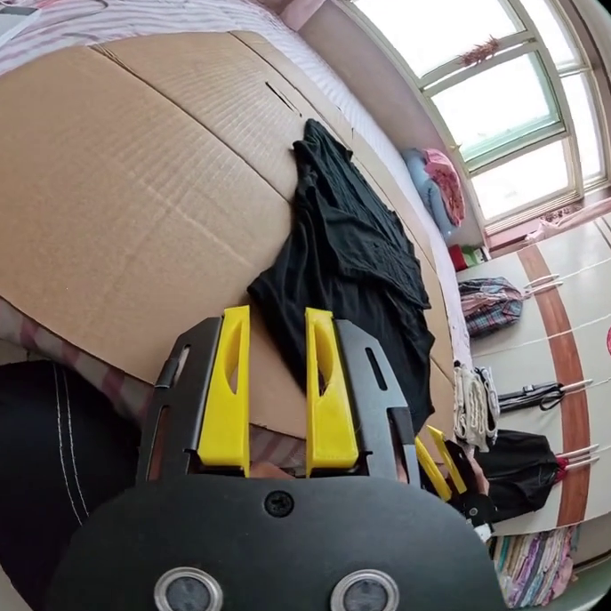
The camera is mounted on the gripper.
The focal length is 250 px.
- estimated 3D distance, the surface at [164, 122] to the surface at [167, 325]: 290 millimetres
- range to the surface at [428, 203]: 2376 millimetres
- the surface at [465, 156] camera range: 2742 millimetres
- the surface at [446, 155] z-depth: 2543 millimetres
